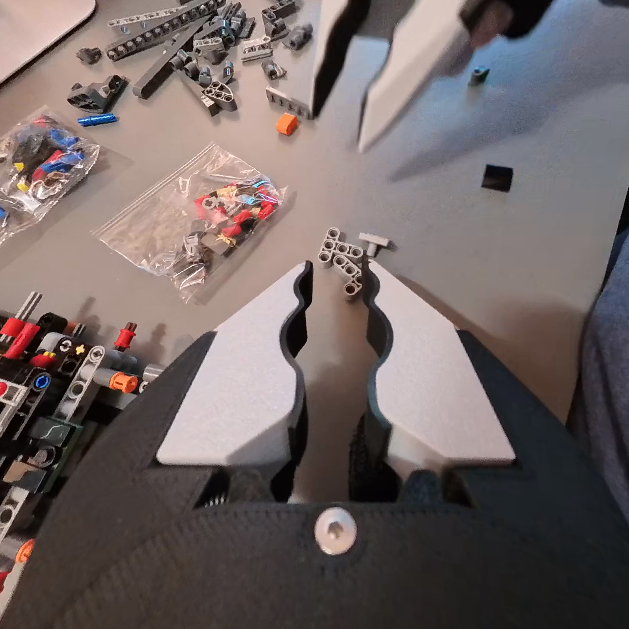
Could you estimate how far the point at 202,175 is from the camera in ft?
0.698

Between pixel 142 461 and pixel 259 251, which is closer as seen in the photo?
pixel 142 461

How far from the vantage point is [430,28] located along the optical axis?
0.121 meters

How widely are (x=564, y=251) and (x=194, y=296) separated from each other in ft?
0.688

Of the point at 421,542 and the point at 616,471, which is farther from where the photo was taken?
the point at 616,471

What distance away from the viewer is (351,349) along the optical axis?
0.173 metres

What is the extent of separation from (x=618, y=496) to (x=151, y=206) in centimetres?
27.0

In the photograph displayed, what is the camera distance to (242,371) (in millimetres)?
83

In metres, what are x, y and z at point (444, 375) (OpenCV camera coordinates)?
(0.031, 0.014, 0.079)

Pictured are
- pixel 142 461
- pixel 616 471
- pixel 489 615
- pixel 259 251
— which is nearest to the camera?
pixel 489 615

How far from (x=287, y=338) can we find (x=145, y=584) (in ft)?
0.191

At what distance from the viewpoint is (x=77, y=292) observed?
0.200 m

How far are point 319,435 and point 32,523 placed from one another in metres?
0.119

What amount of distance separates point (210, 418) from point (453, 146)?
0.728 ft

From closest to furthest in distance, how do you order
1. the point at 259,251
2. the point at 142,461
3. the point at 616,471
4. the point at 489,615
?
1. the point at 489,615
2. the point at 142,461
3. the point at 616,471
4. the point at 259,251

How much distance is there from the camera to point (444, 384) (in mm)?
76

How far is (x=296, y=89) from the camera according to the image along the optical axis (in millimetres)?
240

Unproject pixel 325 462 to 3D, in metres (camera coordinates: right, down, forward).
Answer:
(0.005, 0.067, 0.157)

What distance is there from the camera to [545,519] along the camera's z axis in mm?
53

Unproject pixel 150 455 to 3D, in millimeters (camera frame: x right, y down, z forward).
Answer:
(-31, 26, 67)

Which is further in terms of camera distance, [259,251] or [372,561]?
[259,251]

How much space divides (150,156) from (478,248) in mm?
221

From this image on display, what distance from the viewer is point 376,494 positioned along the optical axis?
0.150 m
